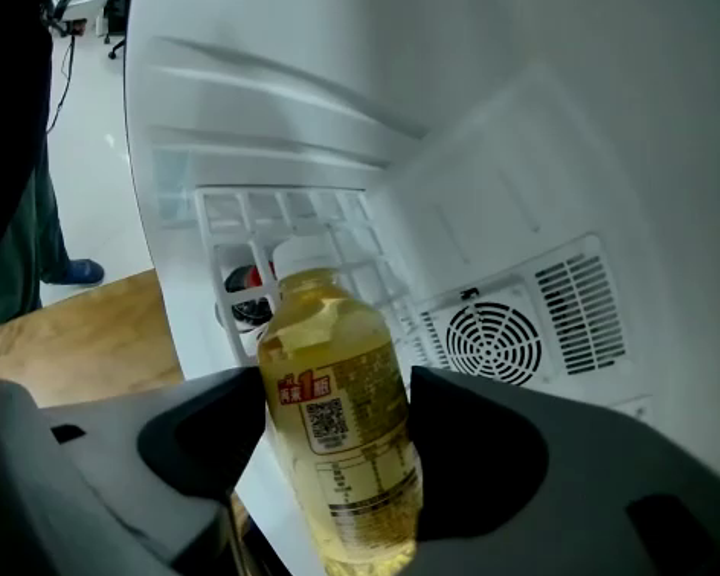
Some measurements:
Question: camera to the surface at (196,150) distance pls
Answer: Around 9 centimeters.

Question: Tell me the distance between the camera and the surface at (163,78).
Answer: Around 5 centimeters.

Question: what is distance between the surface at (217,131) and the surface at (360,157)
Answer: Around 10 centimeters.

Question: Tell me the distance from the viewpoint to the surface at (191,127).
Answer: Around 8 centimeters.

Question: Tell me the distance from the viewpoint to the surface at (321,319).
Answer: Around 8 centimeters.

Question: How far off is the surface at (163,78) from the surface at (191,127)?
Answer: Around 3 centimeters.

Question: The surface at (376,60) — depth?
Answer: Around 8 centimeters.

